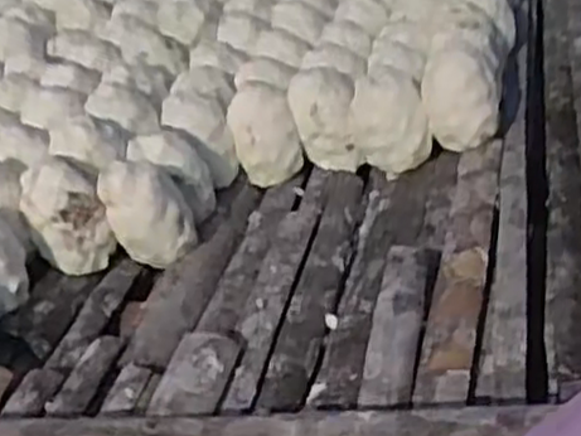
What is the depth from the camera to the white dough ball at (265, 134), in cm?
106.0
